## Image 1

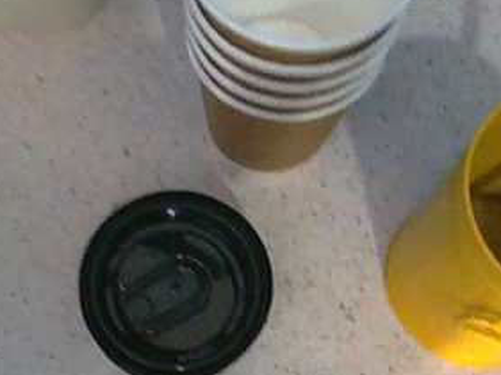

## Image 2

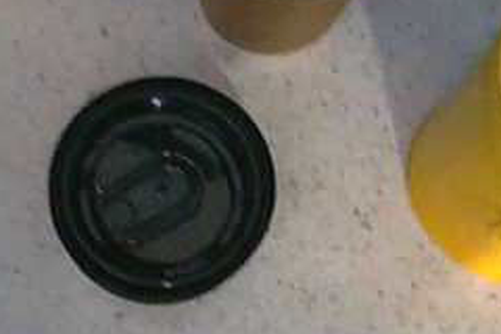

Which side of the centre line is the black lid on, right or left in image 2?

left

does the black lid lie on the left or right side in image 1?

left

